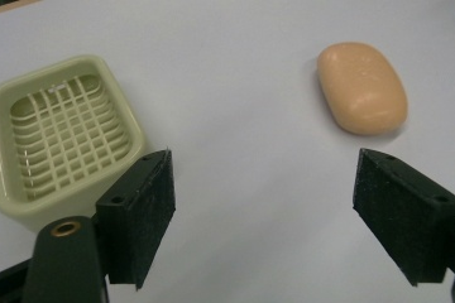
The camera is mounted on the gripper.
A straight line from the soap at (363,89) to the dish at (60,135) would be 21.3cm long.
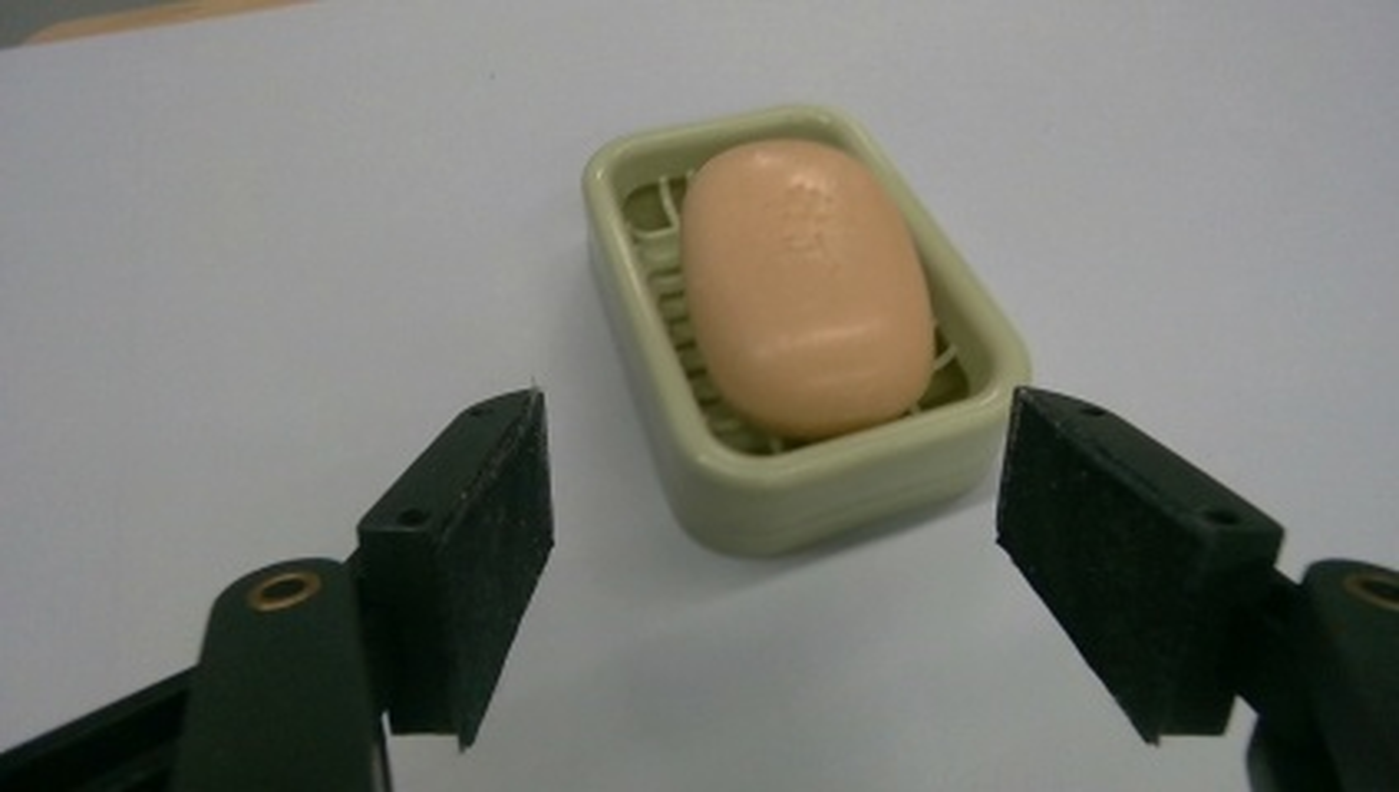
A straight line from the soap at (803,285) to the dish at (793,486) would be 4.4cm long.
